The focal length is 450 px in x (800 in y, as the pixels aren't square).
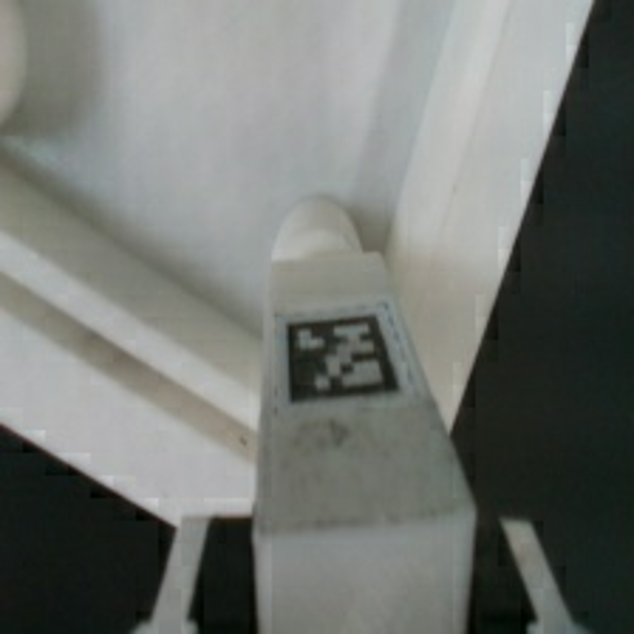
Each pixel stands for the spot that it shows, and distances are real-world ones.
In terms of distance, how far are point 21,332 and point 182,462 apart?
4.9 cm

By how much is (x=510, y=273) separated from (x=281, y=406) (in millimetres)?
115

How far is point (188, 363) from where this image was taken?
12.9 cm

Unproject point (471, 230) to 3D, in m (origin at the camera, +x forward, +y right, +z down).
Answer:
(0.126, 0.042, -0.013)

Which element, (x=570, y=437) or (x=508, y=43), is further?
(x=570, y=437)

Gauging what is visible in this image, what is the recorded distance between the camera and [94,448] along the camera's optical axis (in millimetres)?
133

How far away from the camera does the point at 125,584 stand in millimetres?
177

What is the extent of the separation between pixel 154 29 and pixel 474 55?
92 millimetres

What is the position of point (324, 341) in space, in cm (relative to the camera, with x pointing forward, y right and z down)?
(8.8, 0.0, 0.3)

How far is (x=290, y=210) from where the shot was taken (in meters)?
0.147

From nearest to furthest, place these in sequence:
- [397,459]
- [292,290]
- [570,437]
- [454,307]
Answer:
[397,459] → [292,290] → [454,307] → [570,437]

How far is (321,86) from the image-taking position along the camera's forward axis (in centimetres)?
14.0

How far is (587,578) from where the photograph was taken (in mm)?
189

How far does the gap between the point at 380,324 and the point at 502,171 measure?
0.054 metres

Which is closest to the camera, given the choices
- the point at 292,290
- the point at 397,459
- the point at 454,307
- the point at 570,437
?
the point at 397,459

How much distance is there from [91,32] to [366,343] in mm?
103

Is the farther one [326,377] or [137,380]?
[137,380]

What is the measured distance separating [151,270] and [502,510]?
5.59 inches

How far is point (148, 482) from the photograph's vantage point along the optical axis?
137 millimetres

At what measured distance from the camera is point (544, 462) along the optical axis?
0.577 feet

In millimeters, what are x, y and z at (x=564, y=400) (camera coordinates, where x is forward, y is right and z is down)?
(171, 93, 19)

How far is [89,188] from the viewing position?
14.2cm
